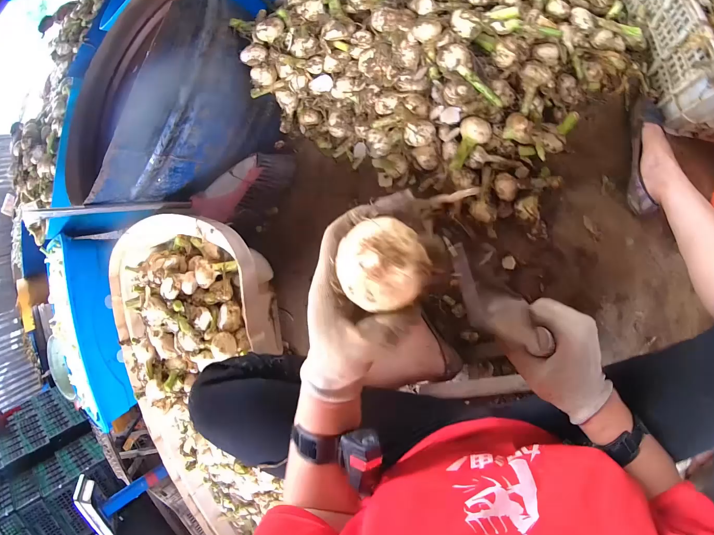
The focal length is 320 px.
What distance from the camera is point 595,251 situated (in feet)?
1.617

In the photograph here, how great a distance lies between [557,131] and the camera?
1.476 ft

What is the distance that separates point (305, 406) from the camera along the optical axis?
27.1cm

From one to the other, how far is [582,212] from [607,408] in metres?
0.434

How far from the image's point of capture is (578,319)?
22.3 centimetres

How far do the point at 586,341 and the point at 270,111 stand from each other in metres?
0.717

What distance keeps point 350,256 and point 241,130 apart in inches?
21.65

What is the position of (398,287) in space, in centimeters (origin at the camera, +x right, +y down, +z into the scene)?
(2.7, 1.3, 20.2)

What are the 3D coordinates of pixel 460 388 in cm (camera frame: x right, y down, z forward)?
(15.7, 19.0, 45.5)

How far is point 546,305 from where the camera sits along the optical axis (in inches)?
10.03

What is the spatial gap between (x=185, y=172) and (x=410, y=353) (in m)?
0.572

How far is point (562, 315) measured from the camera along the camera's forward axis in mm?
235

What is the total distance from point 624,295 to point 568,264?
148mm

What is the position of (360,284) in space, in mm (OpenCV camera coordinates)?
(2, 11, 208)

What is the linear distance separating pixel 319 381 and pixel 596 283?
0.566 metres

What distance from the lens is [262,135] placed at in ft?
2.232

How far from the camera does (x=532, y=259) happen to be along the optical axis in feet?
1.826

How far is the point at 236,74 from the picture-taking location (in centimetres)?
50.5
